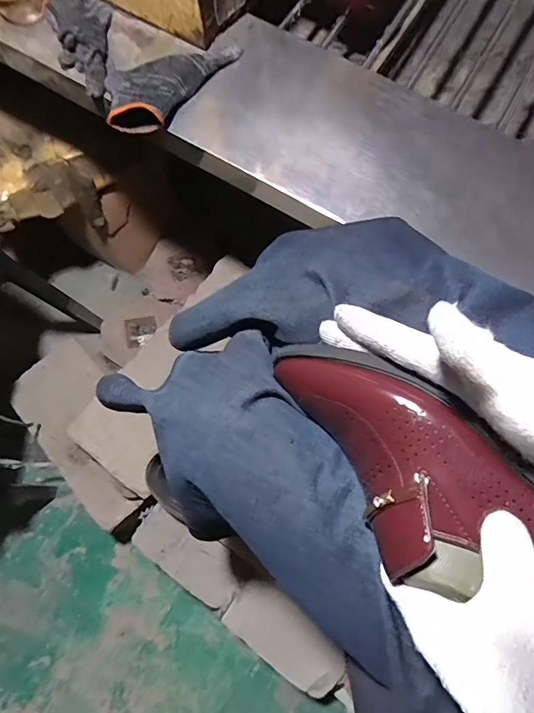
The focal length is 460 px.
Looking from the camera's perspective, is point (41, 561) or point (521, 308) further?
point (41, 561)

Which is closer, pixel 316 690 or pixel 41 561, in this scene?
pixel 316 690

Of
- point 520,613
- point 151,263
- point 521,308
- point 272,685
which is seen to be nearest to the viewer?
point 520,613

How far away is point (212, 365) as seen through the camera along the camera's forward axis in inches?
15.64

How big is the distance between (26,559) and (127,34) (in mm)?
1094

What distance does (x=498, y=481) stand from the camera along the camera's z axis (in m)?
0.291

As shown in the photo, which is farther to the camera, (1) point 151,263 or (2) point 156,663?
(1) point 151,263

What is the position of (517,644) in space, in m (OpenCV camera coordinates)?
(0.130, 0.149, 0.239)

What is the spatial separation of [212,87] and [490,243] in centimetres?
38.6

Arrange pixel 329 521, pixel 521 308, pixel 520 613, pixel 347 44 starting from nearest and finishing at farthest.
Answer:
pixel 520 613 < pixel 329 521 < pixel 521 308 < pixel 347 44

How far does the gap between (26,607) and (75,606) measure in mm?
108

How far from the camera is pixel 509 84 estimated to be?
29.78 inches

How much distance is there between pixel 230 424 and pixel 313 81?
460 millimetres

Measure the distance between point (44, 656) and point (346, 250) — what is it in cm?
115.2

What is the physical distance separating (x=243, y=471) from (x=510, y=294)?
0.280 meters

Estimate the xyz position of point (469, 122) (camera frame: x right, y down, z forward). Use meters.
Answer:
(0.247, -0.285, 0.561)

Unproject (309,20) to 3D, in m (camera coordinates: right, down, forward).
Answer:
(0.068, -0.538, 0.738)

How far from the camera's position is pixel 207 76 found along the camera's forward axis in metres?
0.573

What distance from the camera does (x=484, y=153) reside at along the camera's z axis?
0.550 meters

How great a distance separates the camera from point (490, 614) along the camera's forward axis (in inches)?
9.96

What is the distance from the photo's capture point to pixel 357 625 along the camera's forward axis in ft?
1.191

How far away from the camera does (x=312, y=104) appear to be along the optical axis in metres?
0.567

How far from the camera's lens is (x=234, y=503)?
1.226 feet
